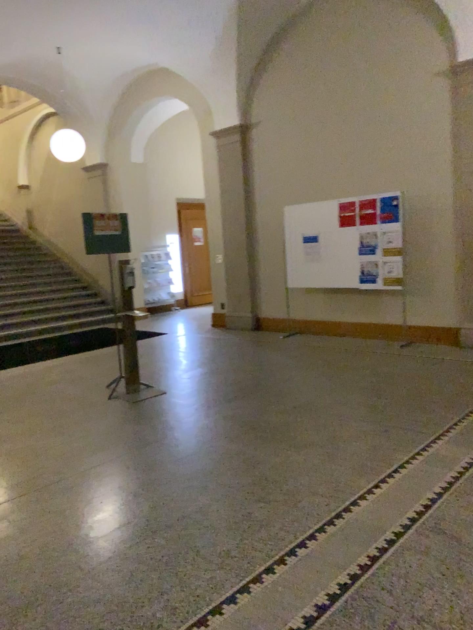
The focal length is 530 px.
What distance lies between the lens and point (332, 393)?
4.73 m

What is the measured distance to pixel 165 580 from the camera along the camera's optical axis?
2.22 m

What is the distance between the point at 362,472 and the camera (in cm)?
311

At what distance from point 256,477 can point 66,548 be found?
1.14 meters

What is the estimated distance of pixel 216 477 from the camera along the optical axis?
319cm

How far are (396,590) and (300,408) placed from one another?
234 cm

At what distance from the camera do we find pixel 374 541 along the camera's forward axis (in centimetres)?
241

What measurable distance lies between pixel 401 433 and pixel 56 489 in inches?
90.5

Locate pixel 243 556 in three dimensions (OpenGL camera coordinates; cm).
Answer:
(4, -111, -236)

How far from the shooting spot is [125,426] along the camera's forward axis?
4.24 metres

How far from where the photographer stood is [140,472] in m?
3.32

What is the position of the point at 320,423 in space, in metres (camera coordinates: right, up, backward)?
(0.65, -0.88, -4.01)

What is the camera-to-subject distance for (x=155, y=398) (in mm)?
4918

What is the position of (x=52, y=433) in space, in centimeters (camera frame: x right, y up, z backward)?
(-146, -99, -418)

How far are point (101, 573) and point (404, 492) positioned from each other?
1572 millimetres

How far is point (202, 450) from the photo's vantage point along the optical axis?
3635 millimetres

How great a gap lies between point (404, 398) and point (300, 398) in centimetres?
87
